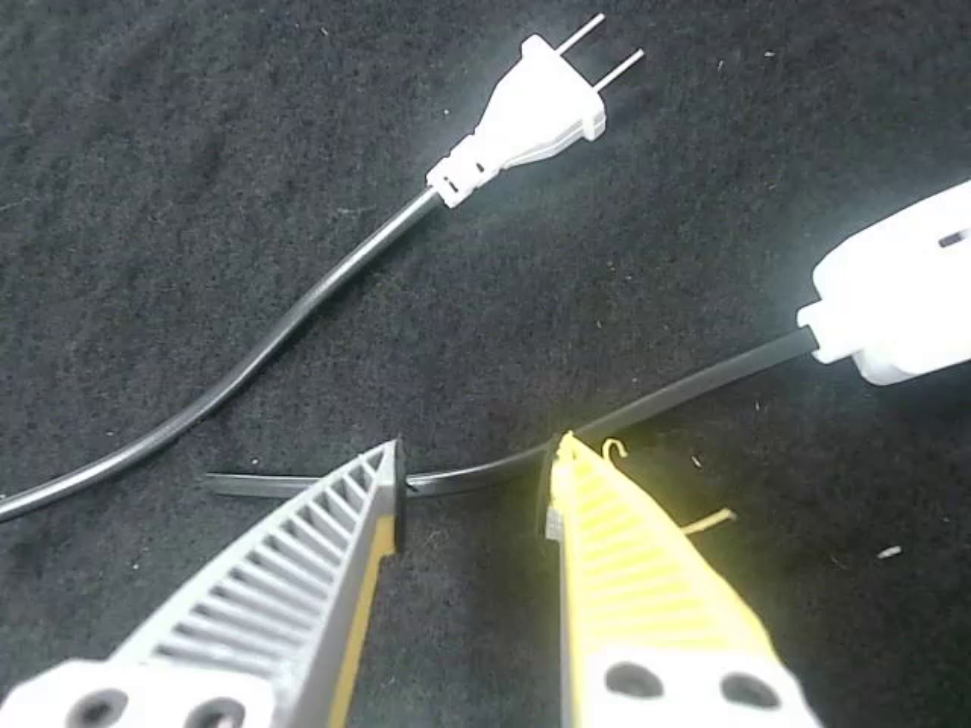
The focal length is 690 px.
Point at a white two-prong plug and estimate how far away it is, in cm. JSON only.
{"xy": [543, 105], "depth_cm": 14.7}
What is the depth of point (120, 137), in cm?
17.3
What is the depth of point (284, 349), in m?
0.16
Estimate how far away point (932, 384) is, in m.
0.14
